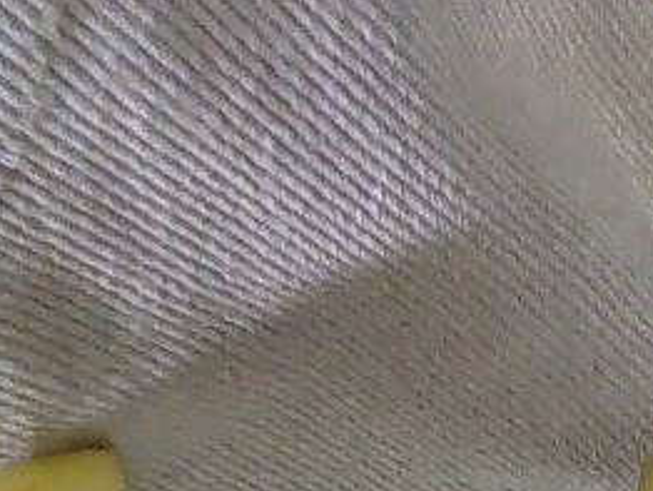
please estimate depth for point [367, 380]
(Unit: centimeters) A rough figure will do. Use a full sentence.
The distance between the lens and point [367, 380] is 9cm.
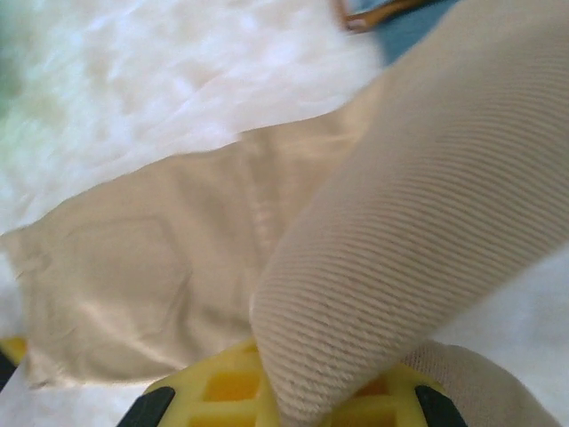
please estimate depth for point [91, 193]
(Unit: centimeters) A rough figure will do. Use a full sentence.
The distance between the lens and point [91, 193] is 38cm.
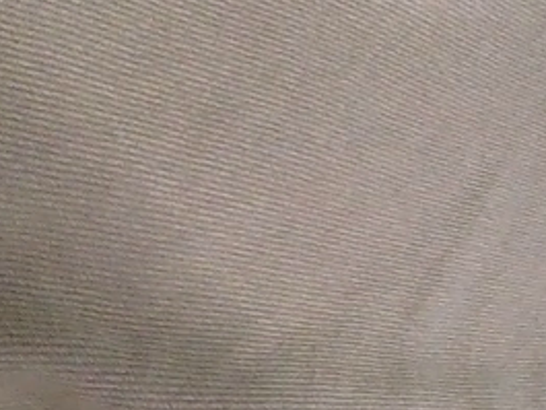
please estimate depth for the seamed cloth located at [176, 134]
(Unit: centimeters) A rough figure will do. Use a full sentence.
The distance between the lens and the seamed cloth located at [176, 134] is 15cm.
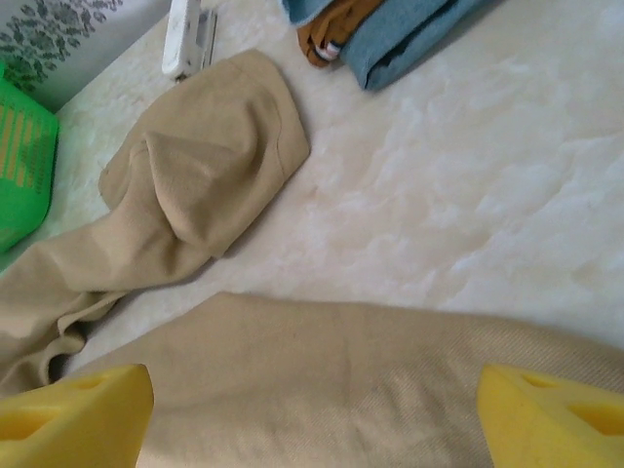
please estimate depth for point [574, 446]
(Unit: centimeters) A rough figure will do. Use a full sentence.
The distance between the lens and point [574, 446] is 6cm.
